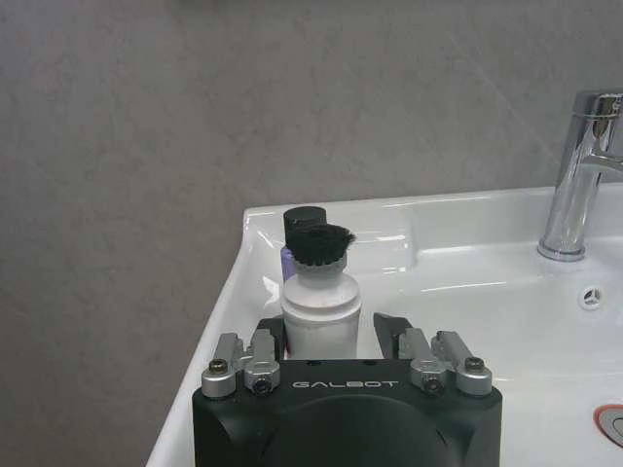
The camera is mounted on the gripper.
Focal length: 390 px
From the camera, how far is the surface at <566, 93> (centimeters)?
46

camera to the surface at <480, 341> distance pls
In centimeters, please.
41

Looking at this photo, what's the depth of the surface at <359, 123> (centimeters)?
47

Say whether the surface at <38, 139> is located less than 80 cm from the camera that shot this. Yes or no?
yes

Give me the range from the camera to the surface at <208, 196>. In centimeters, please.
49

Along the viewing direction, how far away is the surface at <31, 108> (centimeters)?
45

